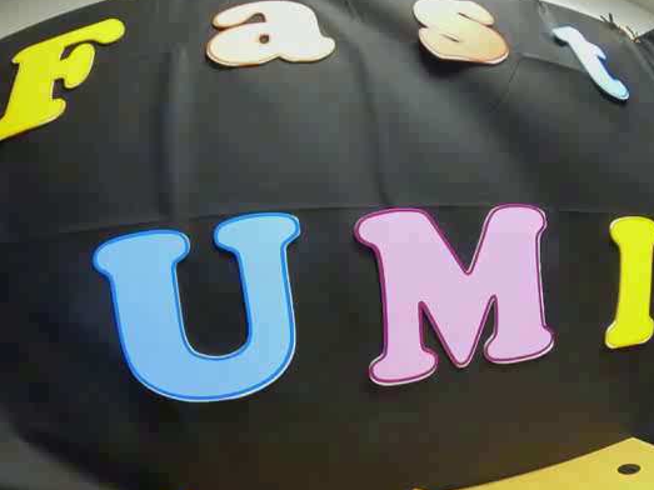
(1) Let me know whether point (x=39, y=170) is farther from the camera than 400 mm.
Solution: Yes.
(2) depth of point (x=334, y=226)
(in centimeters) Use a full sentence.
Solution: In this image, the depth of point (x=334, y=226) is roughly 62.1 cm.
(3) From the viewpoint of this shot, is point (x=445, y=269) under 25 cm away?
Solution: No.
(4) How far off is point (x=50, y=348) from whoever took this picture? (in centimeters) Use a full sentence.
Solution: Point (x=50, y=348) lies at roughly 54.8 cm from the camera.
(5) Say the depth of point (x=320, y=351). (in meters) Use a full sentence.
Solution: The depth of point (x=320, y=351) is 0.598 m.
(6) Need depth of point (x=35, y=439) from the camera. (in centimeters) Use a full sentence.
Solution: Point (x=35, y=439) sits 50.8 cm from the camera.
